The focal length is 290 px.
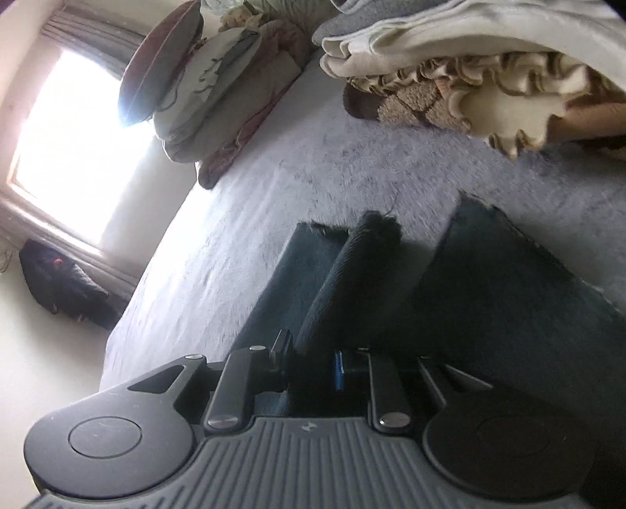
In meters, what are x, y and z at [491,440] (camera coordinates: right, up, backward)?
(0.039, -0.037, -0.044)

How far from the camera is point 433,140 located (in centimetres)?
16.1

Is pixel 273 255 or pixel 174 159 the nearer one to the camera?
pixel 273 255

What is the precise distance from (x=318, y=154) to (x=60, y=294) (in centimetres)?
255.5

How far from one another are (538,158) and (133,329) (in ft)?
3.688

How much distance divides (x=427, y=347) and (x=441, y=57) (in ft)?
0.492

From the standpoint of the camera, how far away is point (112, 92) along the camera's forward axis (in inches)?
66.39

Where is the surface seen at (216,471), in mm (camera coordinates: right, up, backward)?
(-16, -35, -39)

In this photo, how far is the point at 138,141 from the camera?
78.52 inches

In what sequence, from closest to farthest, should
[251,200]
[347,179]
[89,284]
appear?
[347,179], [251,200], [89,284]

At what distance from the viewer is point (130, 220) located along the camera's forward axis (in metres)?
2.136

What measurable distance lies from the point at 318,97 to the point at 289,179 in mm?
190

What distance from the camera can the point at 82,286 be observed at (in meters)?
1.858

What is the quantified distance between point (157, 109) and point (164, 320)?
55.7cm

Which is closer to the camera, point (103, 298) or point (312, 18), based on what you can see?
point (312, 18)

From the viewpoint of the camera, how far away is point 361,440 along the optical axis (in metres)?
0.050

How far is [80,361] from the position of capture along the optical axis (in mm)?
1714

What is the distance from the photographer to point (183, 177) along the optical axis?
2148 mm

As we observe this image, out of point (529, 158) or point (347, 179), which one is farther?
point (347, 179)

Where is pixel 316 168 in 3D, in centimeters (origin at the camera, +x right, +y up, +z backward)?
(0.7, 9.7, -27.9)

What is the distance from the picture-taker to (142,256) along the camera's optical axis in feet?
7.506

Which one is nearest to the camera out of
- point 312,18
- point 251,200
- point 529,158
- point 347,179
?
point 529,158

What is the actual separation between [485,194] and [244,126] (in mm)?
728
